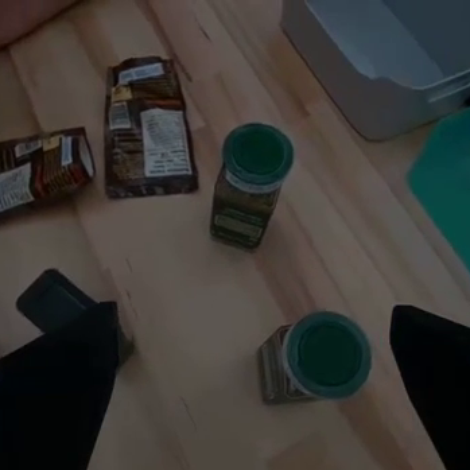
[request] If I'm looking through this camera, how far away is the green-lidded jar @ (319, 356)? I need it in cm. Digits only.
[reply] 22.5
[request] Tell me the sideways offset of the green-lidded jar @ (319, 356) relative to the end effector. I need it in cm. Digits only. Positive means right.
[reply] +4.0
